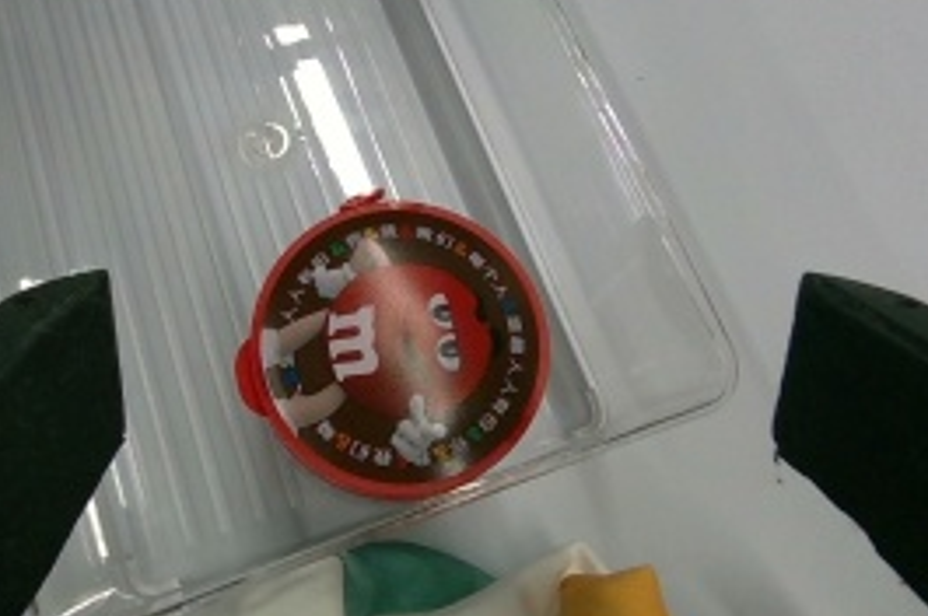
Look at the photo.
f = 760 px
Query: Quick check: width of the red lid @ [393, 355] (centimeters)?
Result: 6.2 cm
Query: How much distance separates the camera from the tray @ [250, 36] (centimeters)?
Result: 27.4 cm
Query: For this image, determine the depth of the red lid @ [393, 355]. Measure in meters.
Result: 0.158 m
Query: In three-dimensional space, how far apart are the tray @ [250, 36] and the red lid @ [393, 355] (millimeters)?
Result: 161 mm
